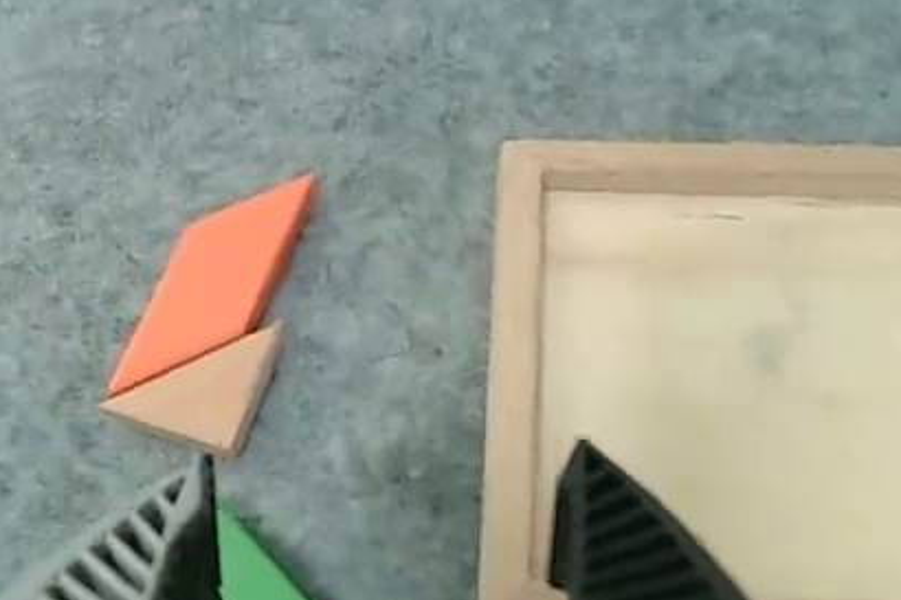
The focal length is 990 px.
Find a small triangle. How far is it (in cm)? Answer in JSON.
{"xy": [203, 398], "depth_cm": 21.9}
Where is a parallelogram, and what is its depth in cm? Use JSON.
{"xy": [216, 278], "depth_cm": 23.0}
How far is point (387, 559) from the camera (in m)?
0.20
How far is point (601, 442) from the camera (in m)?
0.21
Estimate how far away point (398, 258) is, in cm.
23.3
